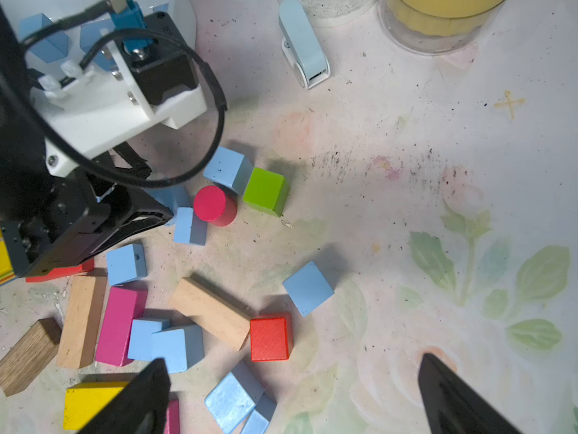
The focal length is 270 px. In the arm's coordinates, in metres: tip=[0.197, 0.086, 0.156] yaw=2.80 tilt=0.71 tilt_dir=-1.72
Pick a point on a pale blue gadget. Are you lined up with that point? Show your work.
Pale blue gadget: at (305, 42)
Going straight down, the gripper lands at: (316, 315)
Gap right in the image ≈ -0.003 m
Gap up in the image ≈ 0.224 m
Image right, in the arm's axes = (cos(yaw), sin(yaw)) = (cos(2.80), sin(2.80)) = (-0.942, 0.335)
Image up, in the arm's axes = (-sin(yaw), cos(yaw)) = (-0.335, -0.942)
Move = gap right × image right + gap up × image up = -0.003 × (-0.942, 0.335) + 0.224 × (-0.335, -0.942) = (-0.072, -0.212) m
Target = tip + move = (0.197, 0.086) + (-0.072, -0.212) = (0.125, -0.126) m
Length of the move = √((-0.072)² + (-0.212)²) = 0.224 m
Lined up (within 0.02 m)? 0.224 ≥ 0.02, so no
